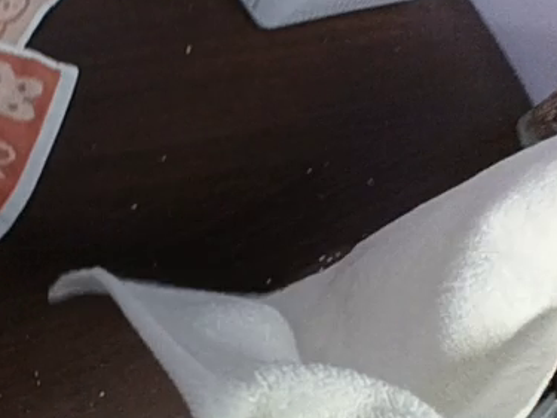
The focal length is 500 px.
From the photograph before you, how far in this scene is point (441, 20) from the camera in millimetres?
640

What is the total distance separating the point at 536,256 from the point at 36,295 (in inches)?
11.42

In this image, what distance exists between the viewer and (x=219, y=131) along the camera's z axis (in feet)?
1.343

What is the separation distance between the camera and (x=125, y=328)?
0.322 m

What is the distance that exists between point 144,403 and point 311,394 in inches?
9.93

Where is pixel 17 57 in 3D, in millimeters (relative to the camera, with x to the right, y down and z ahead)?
(-202, -118, 340)

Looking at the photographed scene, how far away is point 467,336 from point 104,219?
10.57 inches

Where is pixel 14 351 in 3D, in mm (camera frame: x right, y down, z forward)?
(-168, 94, 282)

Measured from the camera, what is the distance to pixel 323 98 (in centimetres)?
47.7

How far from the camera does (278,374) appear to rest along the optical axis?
95 millimetres

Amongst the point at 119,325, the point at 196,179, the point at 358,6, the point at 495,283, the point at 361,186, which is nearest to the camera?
the point at 495,283

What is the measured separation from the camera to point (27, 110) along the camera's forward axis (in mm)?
334

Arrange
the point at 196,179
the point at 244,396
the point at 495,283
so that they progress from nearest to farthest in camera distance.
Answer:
the point at 244,396 → the point at 495,283 → the point at 196,179

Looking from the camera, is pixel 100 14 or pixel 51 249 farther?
pixel 100 14

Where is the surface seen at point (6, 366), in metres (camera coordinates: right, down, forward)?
(-0.171, 0.103, 0.276)

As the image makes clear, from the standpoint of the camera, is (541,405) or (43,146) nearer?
(43,146)

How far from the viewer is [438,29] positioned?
0.625 m

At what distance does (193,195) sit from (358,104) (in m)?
0.211

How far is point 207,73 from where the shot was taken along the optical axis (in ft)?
1.392

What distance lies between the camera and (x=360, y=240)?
43.9cm

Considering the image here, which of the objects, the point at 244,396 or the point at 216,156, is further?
the point at 216,156

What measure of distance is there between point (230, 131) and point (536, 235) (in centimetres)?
29.8

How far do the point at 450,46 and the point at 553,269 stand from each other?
53.9 centimetres
